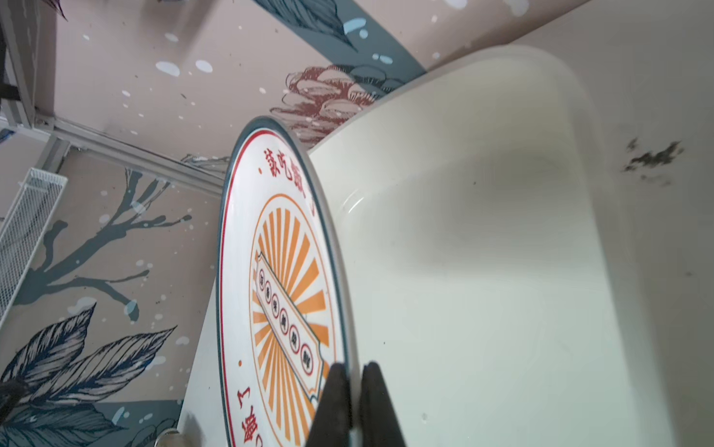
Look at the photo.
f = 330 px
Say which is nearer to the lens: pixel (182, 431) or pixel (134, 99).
pixel (134, 99)

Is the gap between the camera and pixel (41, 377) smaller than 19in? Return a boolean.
False

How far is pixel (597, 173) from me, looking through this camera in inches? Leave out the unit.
5.6

